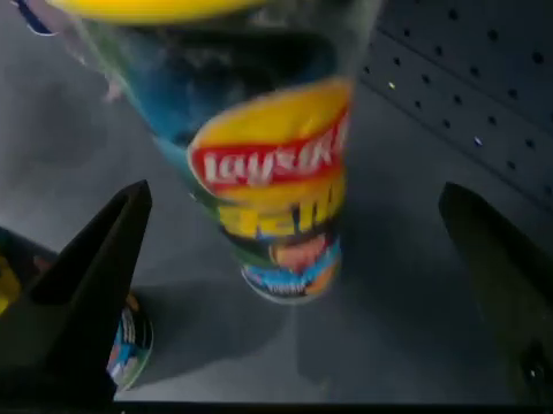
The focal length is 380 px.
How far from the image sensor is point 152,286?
0.242 metres

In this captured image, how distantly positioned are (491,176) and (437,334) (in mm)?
117

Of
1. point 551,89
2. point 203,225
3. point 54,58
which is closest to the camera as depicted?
point 551,89

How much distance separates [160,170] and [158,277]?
0.275 feet

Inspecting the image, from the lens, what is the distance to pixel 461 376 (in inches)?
8.07

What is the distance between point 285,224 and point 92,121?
0.850 ft

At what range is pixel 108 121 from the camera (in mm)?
310

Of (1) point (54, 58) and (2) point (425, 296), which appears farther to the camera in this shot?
(1) point (54, 58)

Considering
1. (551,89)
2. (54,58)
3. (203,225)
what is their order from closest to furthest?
(551,89)
(203,225)
(54,58)

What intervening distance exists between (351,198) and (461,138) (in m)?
0.087

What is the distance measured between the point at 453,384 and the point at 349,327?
0.197 ft

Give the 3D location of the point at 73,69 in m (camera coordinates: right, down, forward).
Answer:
(-0.188, -0.127, 0.343)

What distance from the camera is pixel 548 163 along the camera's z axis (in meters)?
0.226

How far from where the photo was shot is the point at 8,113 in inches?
12.79

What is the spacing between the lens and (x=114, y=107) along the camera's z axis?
31.7cm

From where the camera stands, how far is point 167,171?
0.926ft

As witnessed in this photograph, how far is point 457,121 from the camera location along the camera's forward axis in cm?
25.7

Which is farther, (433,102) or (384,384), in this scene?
(433,102)

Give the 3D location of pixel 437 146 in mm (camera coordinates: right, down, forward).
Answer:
(114, -43, 273)

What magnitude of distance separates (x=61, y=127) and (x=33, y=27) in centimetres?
14.0

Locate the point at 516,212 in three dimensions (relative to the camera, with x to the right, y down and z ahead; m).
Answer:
(0.155, 0.003, 0.249)

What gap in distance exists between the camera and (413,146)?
0.274 metres

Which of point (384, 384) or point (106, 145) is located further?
point (106, 145)
